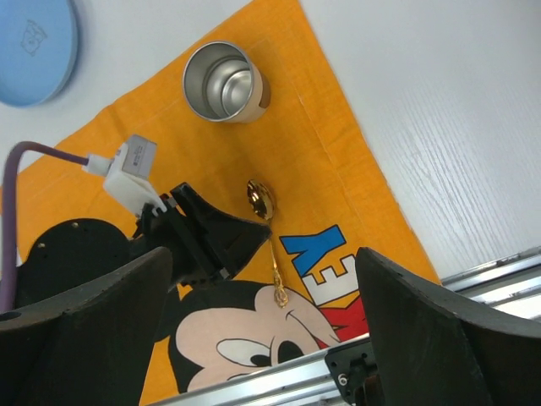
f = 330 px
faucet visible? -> nope
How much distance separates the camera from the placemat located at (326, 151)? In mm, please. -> 385 millimetres from the camera.
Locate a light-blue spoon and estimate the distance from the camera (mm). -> I don't see any light-blue spoon in this image.
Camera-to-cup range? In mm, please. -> It's roughly 402 millimetres from the lens.
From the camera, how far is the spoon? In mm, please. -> I'd estimate 393 millimetres.
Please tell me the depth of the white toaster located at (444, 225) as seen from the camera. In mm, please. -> There isn't a white toaster in this view.
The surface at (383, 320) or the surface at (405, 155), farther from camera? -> The surface at (405, 155), by depth.
